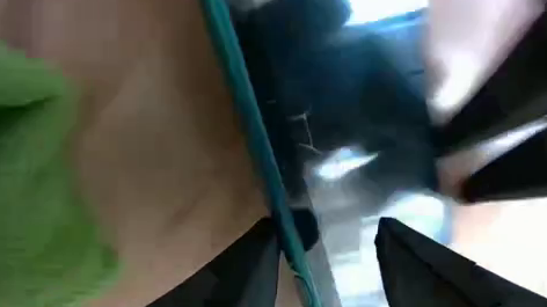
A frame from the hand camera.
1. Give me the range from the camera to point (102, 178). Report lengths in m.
0.103 m
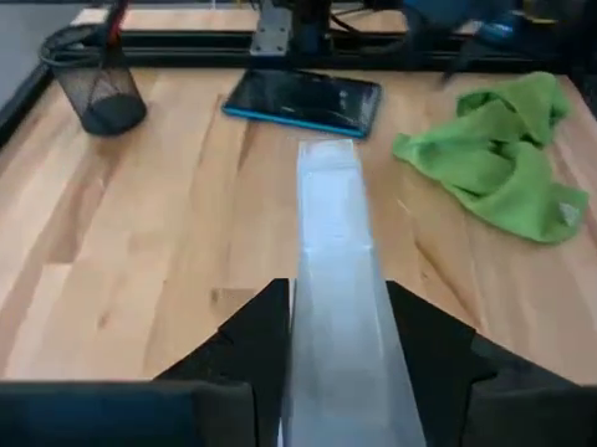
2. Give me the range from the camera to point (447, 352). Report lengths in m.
0.067 m
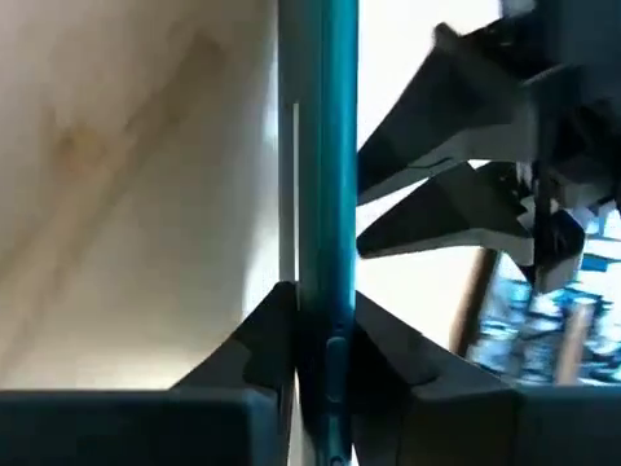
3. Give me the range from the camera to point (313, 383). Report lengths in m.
0.081 m
